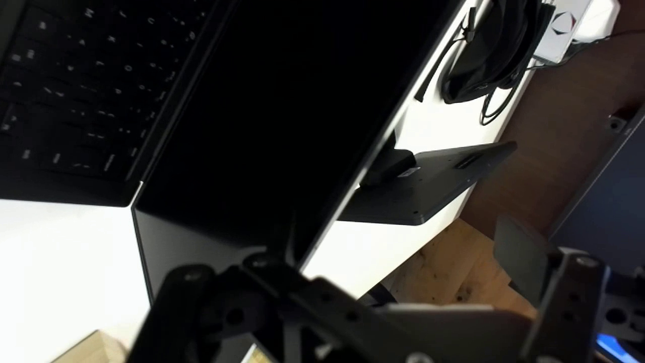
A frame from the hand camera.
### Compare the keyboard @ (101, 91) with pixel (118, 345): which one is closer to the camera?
The keyboard @ (101, 91)

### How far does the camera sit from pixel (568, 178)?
1108 mm

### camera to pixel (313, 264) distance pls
735 mm

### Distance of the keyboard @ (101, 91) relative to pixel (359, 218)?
320 mm

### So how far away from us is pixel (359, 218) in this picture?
477 mm

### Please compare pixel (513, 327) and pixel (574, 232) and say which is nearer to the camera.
Pixel (513, 327)

